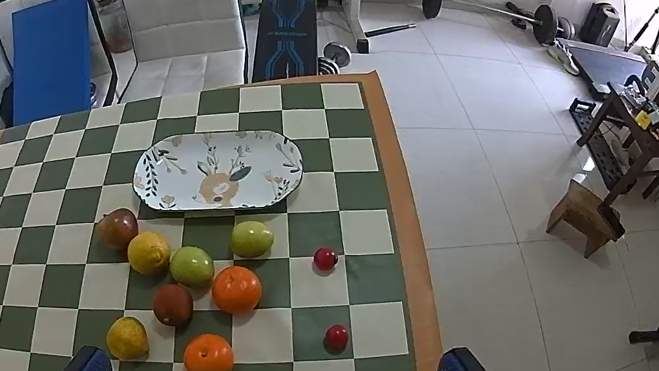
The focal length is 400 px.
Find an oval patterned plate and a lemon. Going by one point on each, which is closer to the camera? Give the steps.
Oval patterned plate: at (230, 169), depth ≈ 63.9 cm
Lemon: at (126, 335), depth ≈ 47.0 cm
Depths: 47.0 < 63.9
Closer to the camera: lemon
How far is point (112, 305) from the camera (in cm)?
54.2
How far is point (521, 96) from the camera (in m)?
1.746
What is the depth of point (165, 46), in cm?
125.0
